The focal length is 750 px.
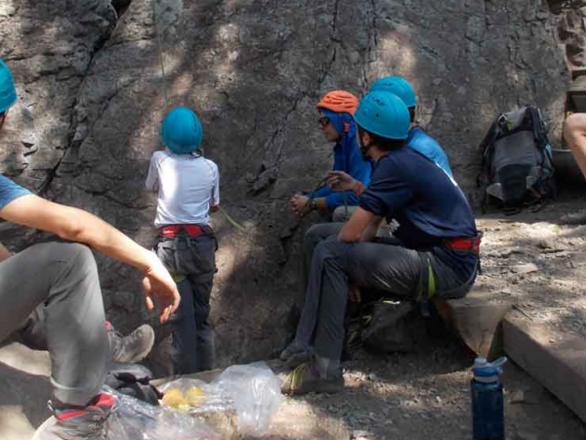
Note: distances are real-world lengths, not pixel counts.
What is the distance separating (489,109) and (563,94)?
73cm

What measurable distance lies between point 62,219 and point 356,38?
13.7 ft

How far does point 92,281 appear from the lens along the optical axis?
287cm

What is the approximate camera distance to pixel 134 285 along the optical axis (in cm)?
560

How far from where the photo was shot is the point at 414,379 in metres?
4.07

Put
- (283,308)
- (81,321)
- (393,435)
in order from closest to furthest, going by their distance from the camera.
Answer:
(81,321) < (393,435) < (283,308)

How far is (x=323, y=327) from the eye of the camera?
3.80m

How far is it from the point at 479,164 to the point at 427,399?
3079 millimetres

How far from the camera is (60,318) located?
2.81m

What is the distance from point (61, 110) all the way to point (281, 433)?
3534 millimetres

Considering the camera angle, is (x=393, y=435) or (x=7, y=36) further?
(x=7, y=36)

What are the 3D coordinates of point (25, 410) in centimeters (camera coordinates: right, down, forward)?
(-117, 83, 328)

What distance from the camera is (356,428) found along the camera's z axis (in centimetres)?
355

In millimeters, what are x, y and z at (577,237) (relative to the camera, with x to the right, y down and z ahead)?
(1899, 114, 5064)

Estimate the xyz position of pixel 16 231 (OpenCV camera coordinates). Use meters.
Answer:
(-2.02, 0.08, 5.46)

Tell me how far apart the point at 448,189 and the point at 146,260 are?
5.49 ft

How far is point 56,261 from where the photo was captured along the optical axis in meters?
2.79

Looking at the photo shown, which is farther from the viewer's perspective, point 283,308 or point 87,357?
point 283,308

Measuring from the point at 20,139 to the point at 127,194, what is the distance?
91cm

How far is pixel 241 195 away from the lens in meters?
5.93

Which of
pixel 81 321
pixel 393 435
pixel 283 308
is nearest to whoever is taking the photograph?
pixel 81 321

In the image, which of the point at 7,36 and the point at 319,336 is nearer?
the point at 319,336

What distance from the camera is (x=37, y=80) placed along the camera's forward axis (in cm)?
587
